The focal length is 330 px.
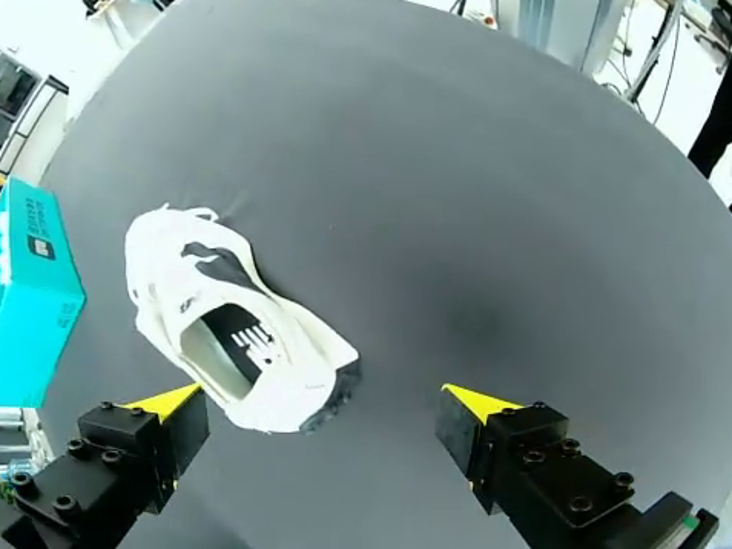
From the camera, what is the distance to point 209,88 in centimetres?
38.9

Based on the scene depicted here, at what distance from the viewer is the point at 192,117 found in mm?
380

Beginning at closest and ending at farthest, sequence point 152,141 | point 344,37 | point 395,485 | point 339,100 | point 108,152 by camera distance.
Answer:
point 395,485 < point 339,100 < point 344,37 < point 152,141 < point 108,152

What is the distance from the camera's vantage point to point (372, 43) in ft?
1.128

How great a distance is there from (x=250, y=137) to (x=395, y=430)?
13.66 inches

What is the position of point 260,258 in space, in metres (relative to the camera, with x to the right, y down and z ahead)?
(-0.103, -0.016, 0.304)

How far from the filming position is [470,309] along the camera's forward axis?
0.844 feet

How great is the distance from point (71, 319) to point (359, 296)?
446 millimetres

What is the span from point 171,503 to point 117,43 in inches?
124.87

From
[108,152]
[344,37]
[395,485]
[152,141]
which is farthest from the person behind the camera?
[108,152]

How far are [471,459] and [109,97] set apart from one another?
0.869 meters

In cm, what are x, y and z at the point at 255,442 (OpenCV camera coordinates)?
(-9.9, 15.9, 26.2)

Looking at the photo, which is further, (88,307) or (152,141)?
(152,141)

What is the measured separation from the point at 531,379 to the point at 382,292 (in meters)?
0.149

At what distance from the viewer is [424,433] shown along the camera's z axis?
0.240 meters

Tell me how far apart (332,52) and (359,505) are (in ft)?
1.667

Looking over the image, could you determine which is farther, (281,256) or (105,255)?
(105,255)

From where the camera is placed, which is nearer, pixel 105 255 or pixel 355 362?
pixel 355 362

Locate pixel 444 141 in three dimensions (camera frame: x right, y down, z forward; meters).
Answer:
(0.080, -0.129, 0.294)

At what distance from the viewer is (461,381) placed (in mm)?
245

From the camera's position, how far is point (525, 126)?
0.923ft

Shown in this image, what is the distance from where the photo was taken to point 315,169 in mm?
315

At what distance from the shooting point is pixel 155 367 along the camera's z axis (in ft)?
0.988
